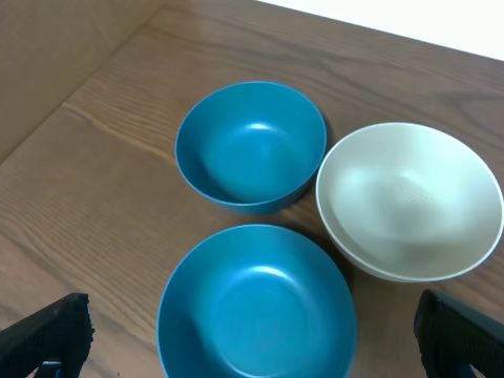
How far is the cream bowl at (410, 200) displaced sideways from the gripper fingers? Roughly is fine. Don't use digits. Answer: Right nineteen centimetres.
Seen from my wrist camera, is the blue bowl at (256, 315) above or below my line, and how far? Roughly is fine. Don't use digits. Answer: Down nineteen centimetres.
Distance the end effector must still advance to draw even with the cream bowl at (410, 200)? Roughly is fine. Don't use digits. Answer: Twenty-seven centimetres.
